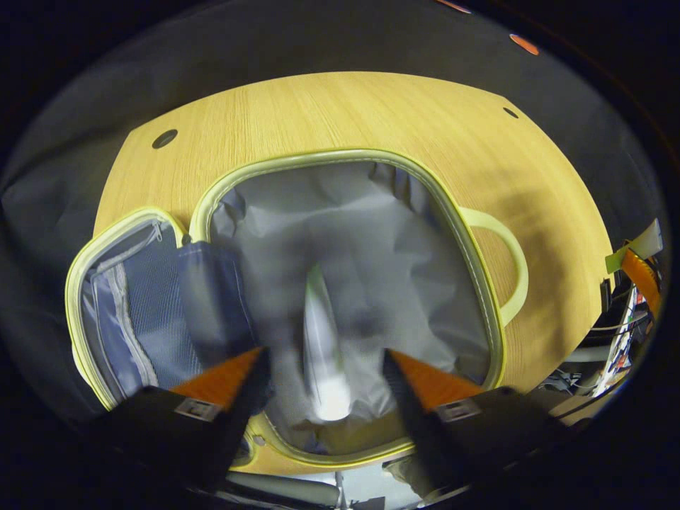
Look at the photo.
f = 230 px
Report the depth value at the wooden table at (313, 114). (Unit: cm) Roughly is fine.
30cm.
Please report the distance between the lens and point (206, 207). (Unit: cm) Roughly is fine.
17cm.
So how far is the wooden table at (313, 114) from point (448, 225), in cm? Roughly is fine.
29cm.
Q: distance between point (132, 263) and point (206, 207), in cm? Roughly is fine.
14cm.
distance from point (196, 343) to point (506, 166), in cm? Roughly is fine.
52cm.
